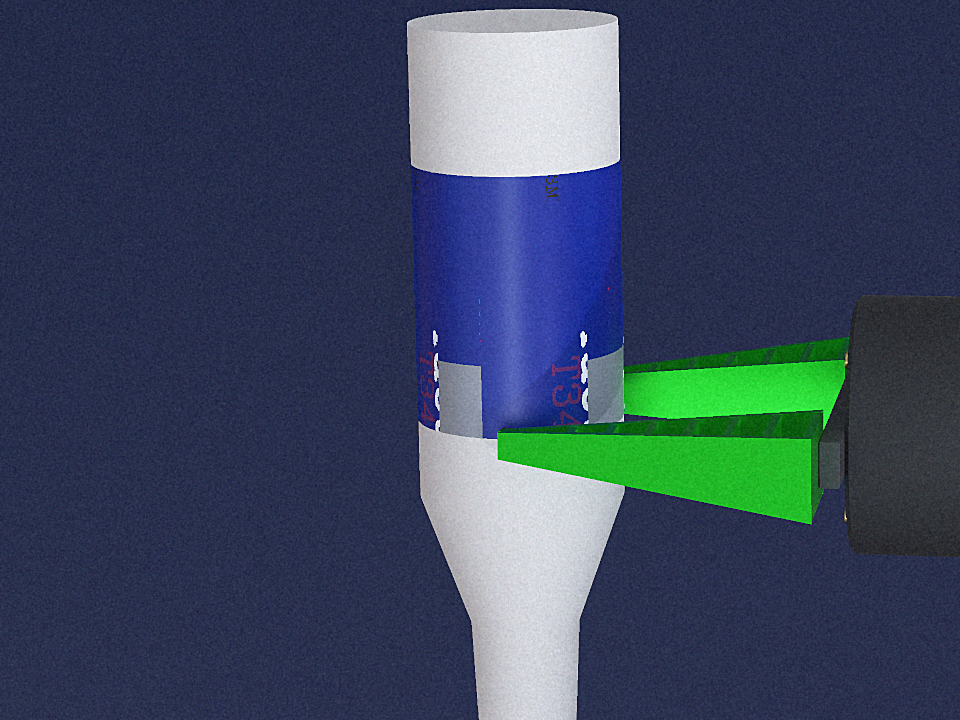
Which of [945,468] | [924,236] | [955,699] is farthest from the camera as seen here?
[924,236]

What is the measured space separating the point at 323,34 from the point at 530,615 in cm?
115.2

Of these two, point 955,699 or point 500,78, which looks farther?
point 955,699

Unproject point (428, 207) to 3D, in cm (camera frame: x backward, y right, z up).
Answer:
(-91.7, -1.5, 4.3)

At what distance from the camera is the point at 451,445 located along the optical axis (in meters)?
0.93

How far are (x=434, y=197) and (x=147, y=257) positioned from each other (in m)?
1.05

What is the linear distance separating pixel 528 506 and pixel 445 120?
4.41 inches

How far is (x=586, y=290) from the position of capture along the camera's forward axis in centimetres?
91.6

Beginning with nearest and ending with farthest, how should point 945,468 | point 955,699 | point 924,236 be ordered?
point 945,468
point 955,699
point 924,236

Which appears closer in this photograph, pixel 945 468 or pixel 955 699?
pixel 945 468

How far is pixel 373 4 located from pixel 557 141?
1180 millimetres

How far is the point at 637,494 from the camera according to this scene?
1.82 m

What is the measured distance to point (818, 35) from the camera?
6.679 feet

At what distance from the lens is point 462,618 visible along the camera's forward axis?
1.78 m

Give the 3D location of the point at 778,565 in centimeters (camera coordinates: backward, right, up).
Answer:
(-179.2, 16.5, -11.3)

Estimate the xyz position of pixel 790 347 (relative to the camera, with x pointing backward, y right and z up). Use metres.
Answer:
(-0.986, 0.094, 0.004)

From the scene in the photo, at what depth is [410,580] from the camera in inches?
70.68

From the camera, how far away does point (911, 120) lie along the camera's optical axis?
1.99 m

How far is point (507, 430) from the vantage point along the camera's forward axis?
0.91 meters

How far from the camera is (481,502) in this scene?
0.92m

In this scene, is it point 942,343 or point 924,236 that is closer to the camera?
point 942,343

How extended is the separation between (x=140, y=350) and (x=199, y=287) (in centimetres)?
5.7

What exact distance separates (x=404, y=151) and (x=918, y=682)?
480mm
